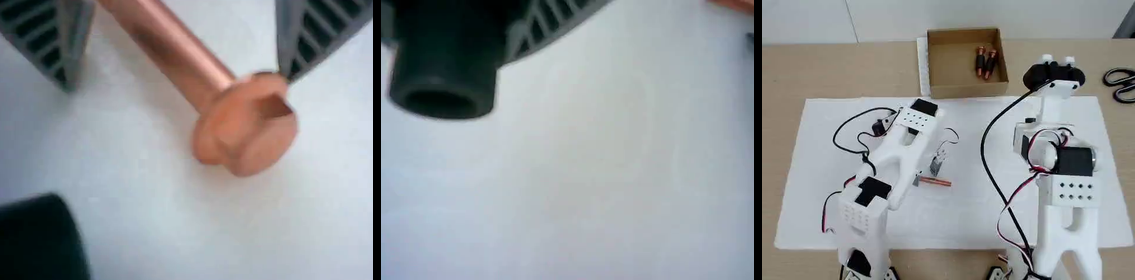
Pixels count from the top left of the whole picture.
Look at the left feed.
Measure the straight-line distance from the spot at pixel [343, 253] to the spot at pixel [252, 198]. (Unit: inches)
It's about 2.0 inches.

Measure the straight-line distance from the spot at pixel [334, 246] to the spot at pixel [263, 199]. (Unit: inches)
It's about 1.7 inches.

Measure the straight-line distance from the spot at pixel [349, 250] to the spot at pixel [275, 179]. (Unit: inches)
It's about 2.0 inches.

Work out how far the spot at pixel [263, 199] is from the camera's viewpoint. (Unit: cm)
The spot at pixel [263, 199] sits about 13.5 centimetres away.

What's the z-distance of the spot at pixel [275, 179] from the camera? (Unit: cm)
The camera is 13.1 centimetres from the spot at pixel [275, 179].

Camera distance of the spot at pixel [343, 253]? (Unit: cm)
Somewhere near 13.4 centimetres.

